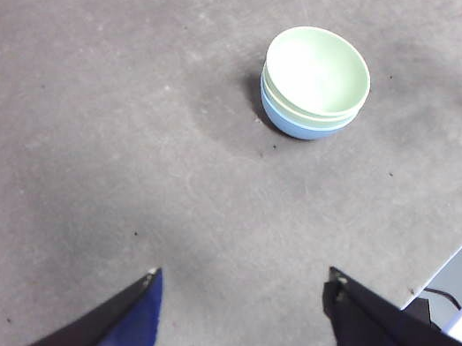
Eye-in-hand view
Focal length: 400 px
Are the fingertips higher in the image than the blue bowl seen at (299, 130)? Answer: no
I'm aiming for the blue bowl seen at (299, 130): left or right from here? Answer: right
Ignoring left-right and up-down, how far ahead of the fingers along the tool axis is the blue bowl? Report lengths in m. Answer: ~0.409 metres
